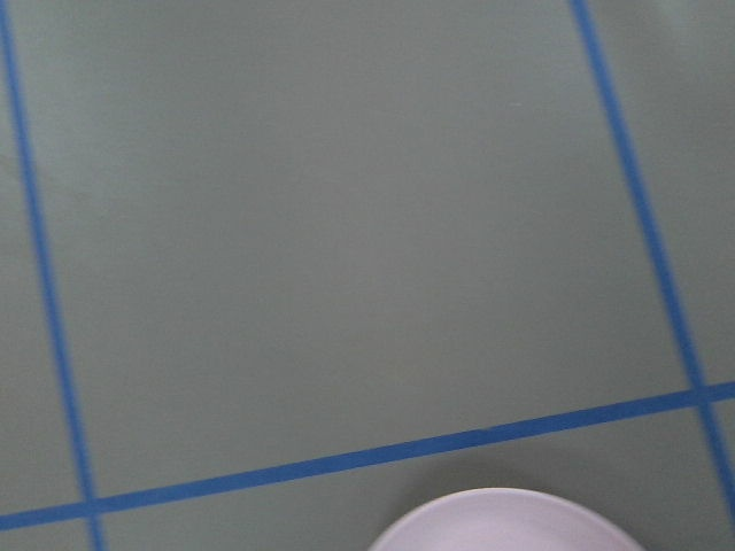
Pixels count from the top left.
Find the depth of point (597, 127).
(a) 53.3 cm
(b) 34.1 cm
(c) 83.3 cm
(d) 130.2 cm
(b)
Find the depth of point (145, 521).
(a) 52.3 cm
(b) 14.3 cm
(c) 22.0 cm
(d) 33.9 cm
(d)
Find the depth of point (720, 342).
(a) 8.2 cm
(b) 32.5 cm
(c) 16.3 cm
(b)
